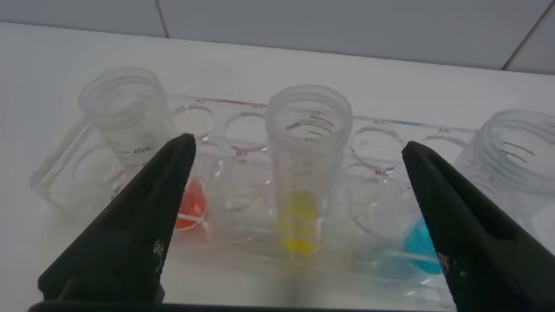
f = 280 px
Query: I'm checking: the point at x=319, y=68 further than 50 centimeters from the camera? Return a boolean.
Result: false
Query: Tell me which of the point at x=316, y=269 and the point at x=203, y=83 sits nearer to the lens.
Result: Closer: the point at x=316, y=269
Query: distance camera the point at x=265, y=222
Result: I'd estimate 19.1 centimeters.
